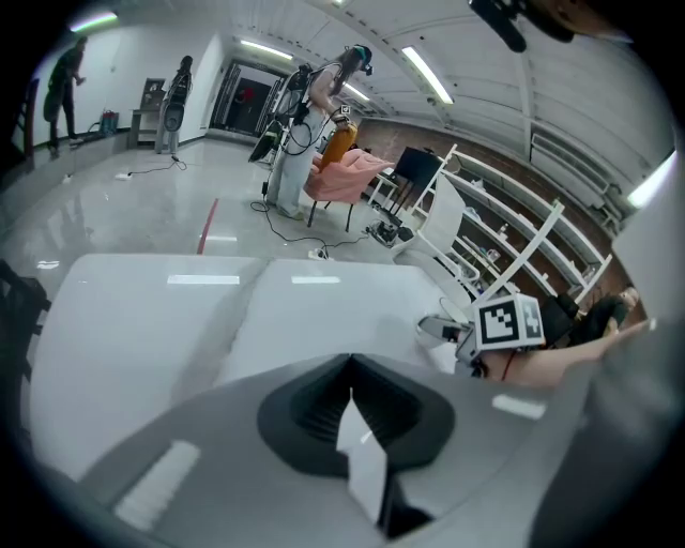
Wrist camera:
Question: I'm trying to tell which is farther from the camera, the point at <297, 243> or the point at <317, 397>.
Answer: the point at <297, 243>

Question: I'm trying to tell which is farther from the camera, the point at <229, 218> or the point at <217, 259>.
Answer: the point at <229, 218>

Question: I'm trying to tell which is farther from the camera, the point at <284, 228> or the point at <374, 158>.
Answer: the point at <374, 158>

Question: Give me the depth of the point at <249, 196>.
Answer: 137.3 centimeters

